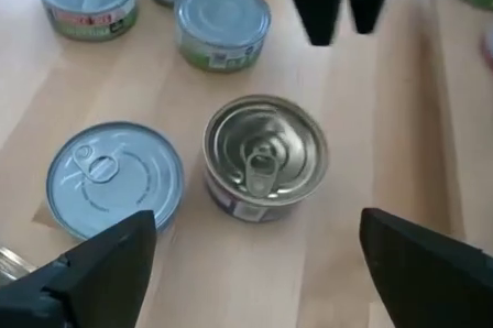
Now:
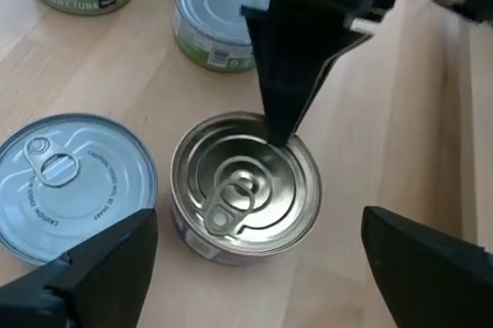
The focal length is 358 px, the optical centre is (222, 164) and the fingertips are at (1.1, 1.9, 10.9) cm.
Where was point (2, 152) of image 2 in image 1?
[56, 161]
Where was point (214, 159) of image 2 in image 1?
[236, 138]
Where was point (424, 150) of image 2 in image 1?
[410, 111]
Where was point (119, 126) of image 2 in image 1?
[144, 127]
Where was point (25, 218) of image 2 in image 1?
[83, 209]
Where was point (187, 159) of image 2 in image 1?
[214, 141]
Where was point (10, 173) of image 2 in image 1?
[65, 176]
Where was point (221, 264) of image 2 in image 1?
[260, 223]
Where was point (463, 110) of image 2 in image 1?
[439, 74]
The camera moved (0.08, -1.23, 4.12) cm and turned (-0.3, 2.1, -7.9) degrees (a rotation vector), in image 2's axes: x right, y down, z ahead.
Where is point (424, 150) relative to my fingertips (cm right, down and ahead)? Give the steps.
In image 1: (410, 111)
Lens distortion: small
Without the rotation = (410, 111) rotated by (0.3, -2.1, 7.9) degrees = (399, 135)
Disparity in x = 399 - 424 = -25 px
Pixels from centre = 399 - 222 = 177 px
Depth = (focal length × move right - pixels from centre × move ahead) / disparity = (358 × 0.08 - 177 × 4.12) / (-25) = (28.64 - 729.24) / (-25) = -700.6 / (-25) = 28.0 cm
Right of the camera ≈ 16.0 cm
Down from the camera ≈ -1.1 cm
Offset = (right, down, depth) - fingertips = (16.0, -1.1, 28.0) - (1.1, 1.9, 10.9) = (14.9, -3.0, 17.1) cm
Would closing now pinch that exact spot? no
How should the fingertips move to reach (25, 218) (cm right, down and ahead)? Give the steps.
In image 1: (83, 209)
Lens distortion: small
Without the rotation = (83, 209) rotated by (0.3, -2.1, 7.9) degrees = (63, 187)
Disparity in x = 63 - 25 = 38 px
Pixels from centre = 63 - 222 = -159 px
Depth = (focal length × move right - pixels from centre × move ahead) / disparity = (358 × 0.08 - (-159) × 4.12) / 38 = (28.64 - (-655.08)) / 38 = 683.72 / 38 = 18.0 cm
Right of the camera = (x - centre x) × depth / focal length = (25 - 222) × 18.0 / 358 = -9.9 cm
Down from the camera = (y - centre y) × depth / focal length = (218 - 164) × 18.0 / 358 = 2.7 cm
Offset = (right, down, depth) - fingertips = (-9.9, 2.7, 18.0) - (1.1, 1.9, 10.9) = (-11.0, 0.8, 7.1) cm
Would closing now pinch that exact spot? no
